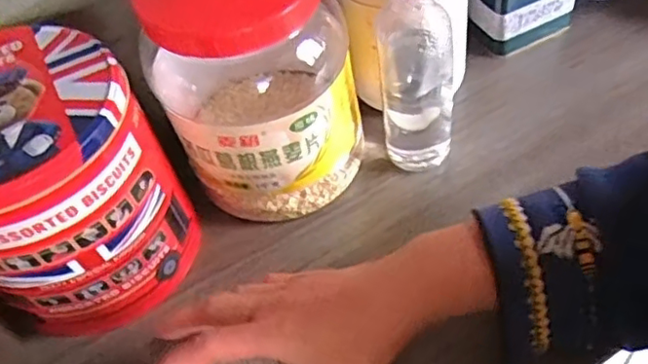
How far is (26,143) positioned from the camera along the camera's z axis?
36.9 centimetres

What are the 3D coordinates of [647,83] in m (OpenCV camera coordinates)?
(0.310, -0.095, 0.562)

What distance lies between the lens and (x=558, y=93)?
56.1 centimetres

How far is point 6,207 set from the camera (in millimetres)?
358

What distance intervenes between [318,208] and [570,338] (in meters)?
0.217

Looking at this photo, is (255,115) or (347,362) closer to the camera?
(347,362)

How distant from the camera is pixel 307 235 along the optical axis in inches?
19.58

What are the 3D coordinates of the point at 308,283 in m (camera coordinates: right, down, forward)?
(-0.009, 0.063, 0.381)

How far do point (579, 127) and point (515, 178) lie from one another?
0.292 feet

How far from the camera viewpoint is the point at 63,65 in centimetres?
40.8

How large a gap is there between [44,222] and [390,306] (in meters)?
0.205

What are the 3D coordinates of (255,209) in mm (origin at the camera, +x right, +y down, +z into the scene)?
(-52, 22, 494)

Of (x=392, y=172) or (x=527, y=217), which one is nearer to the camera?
(x=527, y=217)

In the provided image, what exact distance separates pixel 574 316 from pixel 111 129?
308mm

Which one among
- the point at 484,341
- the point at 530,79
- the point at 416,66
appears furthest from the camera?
the point at 530,79

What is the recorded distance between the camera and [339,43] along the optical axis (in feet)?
1.470

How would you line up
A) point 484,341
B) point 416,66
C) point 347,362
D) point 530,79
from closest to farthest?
1. point 347,362
2. point 484,341
3. point 416,66
4. point 530,79

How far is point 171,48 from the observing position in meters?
0.396

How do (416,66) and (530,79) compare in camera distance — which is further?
(530,79)

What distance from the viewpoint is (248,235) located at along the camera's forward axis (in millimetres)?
503

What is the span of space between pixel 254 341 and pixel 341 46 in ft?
0.711

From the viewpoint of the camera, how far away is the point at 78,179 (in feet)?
1.216

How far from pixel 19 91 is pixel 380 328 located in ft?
0.852
